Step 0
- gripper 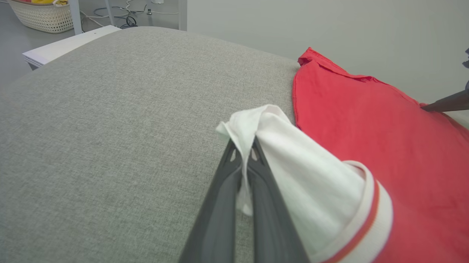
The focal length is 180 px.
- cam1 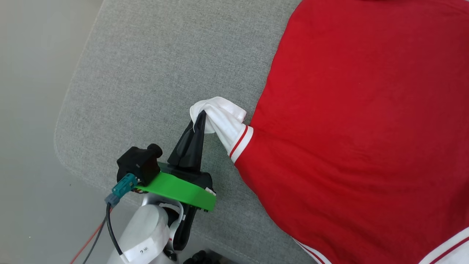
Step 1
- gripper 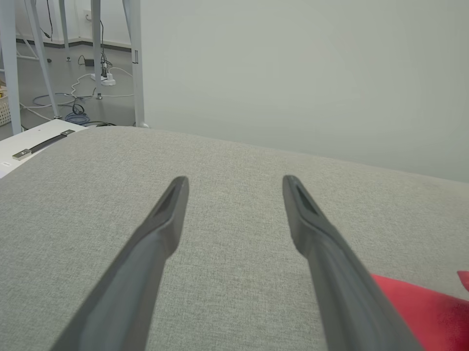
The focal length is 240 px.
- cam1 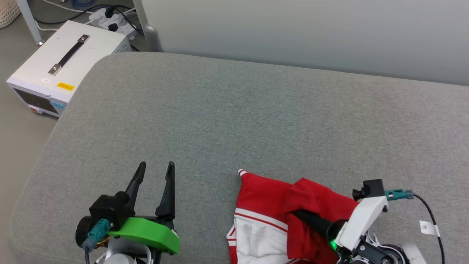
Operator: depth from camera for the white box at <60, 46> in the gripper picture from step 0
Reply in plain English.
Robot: It's about 0.571 meters away.
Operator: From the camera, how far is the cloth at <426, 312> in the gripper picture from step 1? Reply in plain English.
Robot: Approximately 0.220 meters.
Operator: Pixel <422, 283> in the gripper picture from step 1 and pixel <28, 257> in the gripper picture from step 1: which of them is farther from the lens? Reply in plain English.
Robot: Pixel <422, 283> in the gripper picture from step 1 is further away.
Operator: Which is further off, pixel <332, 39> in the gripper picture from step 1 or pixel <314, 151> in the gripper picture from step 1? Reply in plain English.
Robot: Pixel <314, 151> in the gripper picture from step 1 is the more distant one.
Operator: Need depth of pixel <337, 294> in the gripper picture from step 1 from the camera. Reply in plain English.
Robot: Depth: 0.062 meters.
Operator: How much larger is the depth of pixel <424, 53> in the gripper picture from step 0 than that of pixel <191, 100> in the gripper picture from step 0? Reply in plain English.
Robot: Looks like 0.260 meters.
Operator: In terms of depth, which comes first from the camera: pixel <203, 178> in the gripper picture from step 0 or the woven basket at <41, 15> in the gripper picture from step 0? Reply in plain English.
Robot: It's pixel <203, 178> in the gripper picture from step 0.
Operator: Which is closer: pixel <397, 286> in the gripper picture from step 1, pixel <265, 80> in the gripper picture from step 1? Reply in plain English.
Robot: Going with pixel <397, 286> in the gripper picture from step 1.
